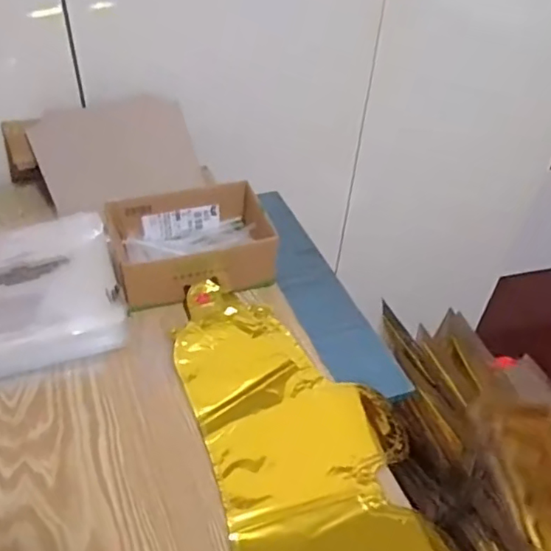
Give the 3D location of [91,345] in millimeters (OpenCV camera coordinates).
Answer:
(-203, 77, 617)

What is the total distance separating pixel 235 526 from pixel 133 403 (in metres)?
0.168

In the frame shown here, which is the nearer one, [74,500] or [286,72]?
[74,500]

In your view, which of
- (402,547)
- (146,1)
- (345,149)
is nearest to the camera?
(402,547)

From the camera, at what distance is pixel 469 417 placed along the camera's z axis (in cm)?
72.0

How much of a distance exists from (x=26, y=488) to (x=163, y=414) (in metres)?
0.144

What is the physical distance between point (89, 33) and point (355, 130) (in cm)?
47.5

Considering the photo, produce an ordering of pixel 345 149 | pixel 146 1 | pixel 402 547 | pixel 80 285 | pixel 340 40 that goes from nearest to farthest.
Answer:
pixel 402 547 < pixel 80 285 < pixel 146 1 < pixel 340 40 < pixel 345 149

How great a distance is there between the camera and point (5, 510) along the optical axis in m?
0.470

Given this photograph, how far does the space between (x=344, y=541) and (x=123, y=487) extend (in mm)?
200

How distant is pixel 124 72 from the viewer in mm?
891

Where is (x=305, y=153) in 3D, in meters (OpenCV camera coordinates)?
(0.049, -0.214, 1.088)

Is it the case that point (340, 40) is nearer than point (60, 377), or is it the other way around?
point (60, 377)

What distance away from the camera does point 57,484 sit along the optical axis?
1.617ft

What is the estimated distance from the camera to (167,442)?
533 mm

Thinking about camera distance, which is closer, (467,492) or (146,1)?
(467,492)

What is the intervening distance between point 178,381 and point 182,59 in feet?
1.835

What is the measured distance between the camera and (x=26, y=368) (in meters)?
0.587

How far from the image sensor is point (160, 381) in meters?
0.585

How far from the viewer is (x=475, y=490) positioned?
0.681m

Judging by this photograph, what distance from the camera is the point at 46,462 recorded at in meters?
0.509

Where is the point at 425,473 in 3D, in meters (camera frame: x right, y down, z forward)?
(0.190, 0.253, 0.726)

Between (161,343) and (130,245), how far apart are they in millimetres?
150
